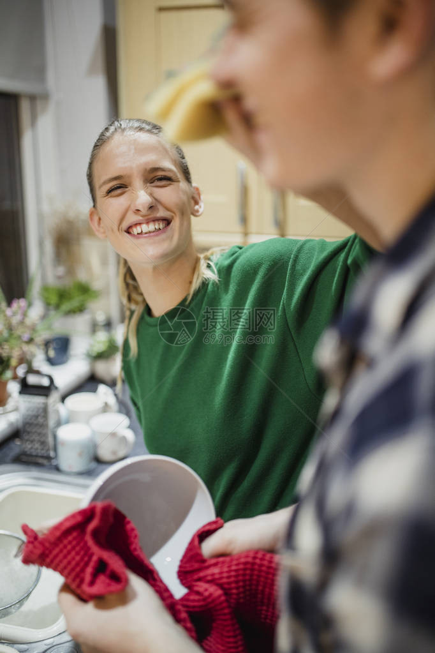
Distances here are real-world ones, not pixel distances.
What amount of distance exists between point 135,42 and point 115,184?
16 centimetres

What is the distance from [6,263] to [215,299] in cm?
77

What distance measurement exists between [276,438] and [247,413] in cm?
3

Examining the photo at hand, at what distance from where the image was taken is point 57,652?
46 centimetres

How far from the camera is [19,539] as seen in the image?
1.56 feet

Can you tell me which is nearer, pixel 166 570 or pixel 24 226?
pixel 166 570

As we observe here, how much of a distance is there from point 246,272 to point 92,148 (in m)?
0.15

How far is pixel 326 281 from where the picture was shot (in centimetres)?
41

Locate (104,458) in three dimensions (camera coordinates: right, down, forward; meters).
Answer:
(-0.19, 0.22, 0.88)

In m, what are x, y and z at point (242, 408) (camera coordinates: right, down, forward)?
(0.02, 0.07, 0.44)

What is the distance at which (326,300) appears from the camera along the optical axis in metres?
0.41

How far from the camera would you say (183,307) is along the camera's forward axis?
0.42 metres

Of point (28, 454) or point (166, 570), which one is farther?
point (28, 454)

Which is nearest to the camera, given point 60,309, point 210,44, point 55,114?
point 210,44

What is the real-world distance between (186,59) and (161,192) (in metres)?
0.09

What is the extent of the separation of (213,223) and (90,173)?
106 mm

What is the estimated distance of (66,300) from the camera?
1.15m

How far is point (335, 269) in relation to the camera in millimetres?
402

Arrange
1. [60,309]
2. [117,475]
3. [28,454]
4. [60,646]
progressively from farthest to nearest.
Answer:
[60,309] > [28,454] > [60,646] > [117,475]

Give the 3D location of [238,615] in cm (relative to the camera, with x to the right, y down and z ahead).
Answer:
(1, 18, 33)

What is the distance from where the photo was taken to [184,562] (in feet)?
1.17

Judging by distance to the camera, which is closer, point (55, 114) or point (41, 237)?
point (55, 114)

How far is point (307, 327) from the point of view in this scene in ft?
1.36
